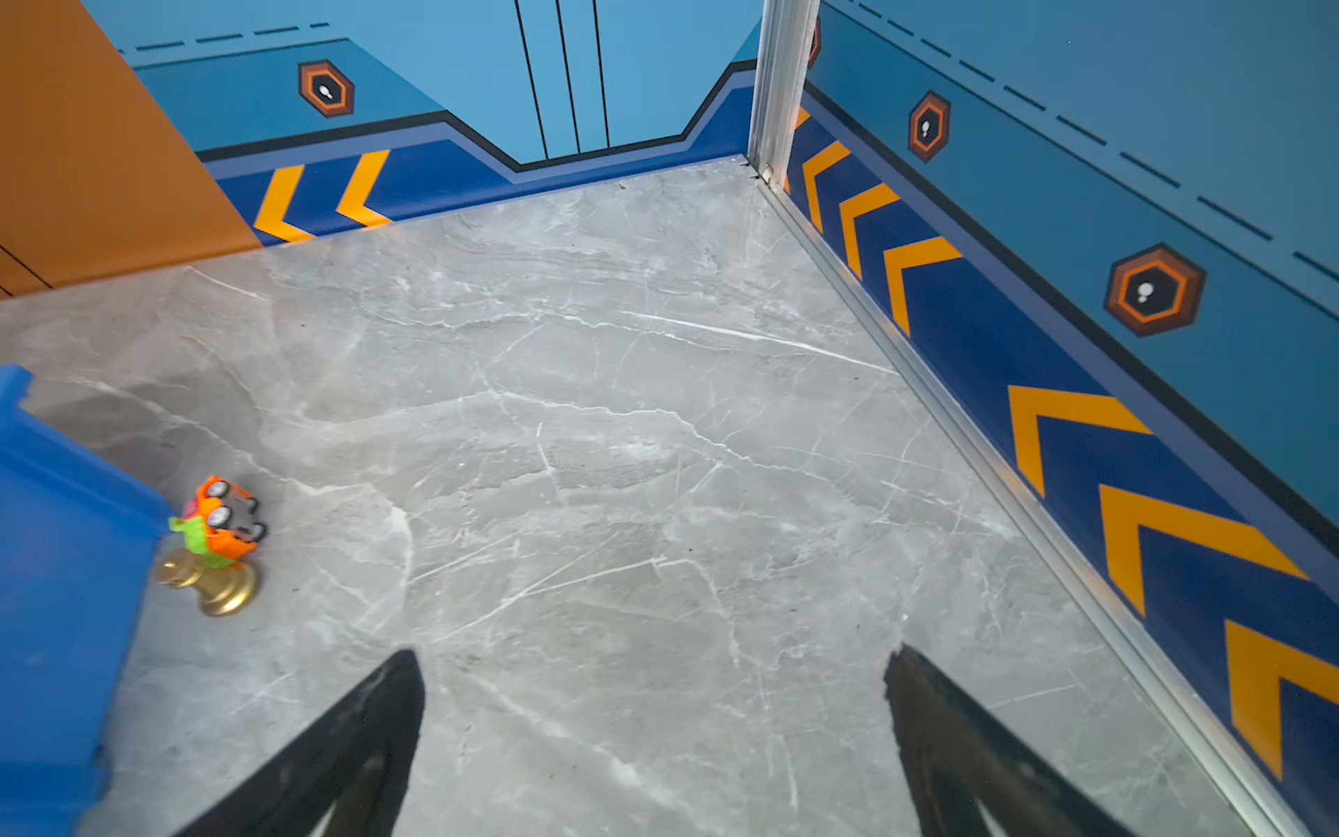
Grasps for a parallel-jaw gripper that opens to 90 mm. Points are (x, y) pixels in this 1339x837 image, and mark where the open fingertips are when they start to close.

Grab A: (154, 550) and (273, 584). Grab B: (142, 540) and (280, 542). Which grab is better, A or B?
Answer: A

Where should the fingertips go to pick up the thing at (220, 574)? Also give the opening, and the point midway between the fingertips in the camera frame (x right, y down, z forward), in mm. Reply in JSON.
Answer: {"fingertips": [[183, 619], [264, 480]], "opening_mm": 81, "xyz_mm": [-257, 79, 283]}

